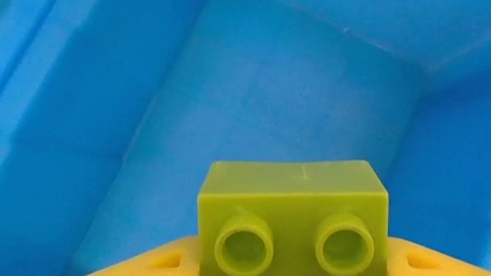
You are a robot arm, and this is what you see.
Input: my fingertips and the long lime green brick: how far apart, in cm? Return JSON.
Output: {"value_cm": 2.0}
